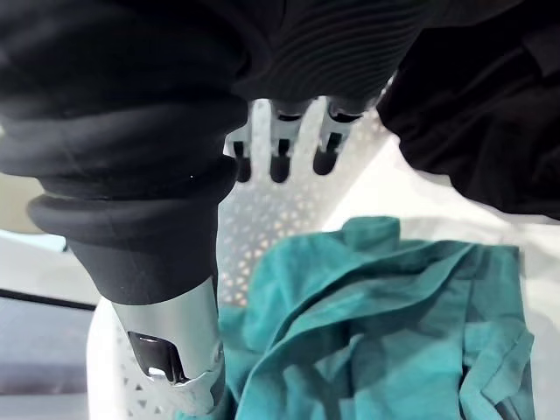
please estimate depth for pixel [237, 395]
15.5 cm

Less than 5.3 cm from the camera: is that where pixel [161, 328] is? Yes or no?
No

What's the distance to pixel [374, 34] from the camera position?
6.1 cm

Compute the depth of pixel [190, 348] in camera coordinates.
7.4 cm

